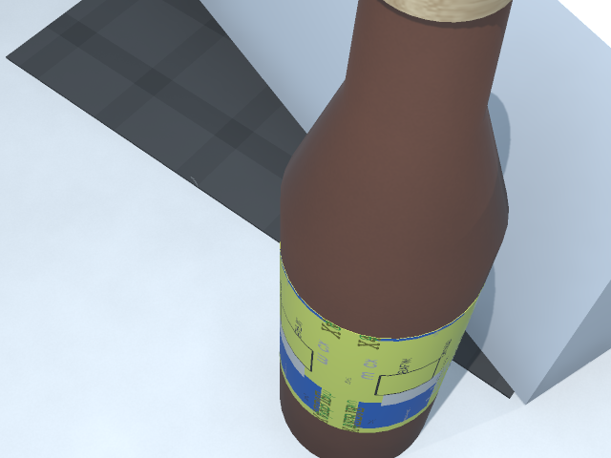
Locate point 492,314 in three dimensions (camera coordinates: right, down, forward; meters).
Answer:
(0.072, 0.033, 0.325)

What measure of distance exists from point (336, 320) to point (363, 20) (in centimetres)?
8.9

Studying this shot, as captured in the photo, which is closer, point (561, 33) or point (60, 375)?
point (561, 33)

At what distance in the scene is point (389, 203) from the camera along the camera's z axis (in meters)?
0.189

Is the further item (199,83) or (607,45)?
(199,83)

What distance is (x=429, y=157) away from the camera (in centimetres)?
18.1

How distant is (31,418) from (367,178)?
204 mm

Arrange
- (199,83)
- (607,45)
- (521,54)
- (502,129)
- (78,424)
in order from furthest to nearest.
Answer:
(199,83)
(78,424)
(502,129)
(521,54)
(607,45)

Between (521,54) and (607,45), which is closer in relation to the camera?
(607,45)

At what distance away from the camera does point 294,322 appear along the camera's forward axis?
0.814 feet

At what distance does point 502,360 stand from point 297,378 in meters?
0.099

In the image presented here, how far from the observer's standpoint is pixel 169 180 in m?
0.391

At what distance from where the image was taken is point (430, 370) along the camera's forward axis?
0.833 feet

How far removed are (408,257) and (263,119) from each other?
226mm

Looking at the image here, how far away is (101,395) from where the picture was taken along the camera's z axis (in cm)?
33.4

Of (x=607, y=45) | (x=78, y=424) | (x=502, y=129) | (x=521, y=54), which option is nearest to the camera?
(x=607, y=45)

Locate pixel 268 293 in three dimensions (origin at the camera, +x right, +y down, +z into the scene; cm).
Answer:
(-1.6, 2.8, 36.1)

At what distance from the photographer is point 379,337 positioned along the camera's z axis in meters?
0.224

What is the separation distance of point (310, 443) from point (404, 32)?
199 mm

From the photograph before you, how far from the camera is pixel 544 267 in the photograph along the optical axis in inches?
10.93

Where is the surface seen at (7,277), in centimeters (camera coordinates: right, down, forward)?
(-12.8, 2.1, 36.2)

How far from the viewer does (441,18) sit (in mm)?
149

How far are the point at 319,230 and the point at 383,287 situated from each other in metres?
0.021
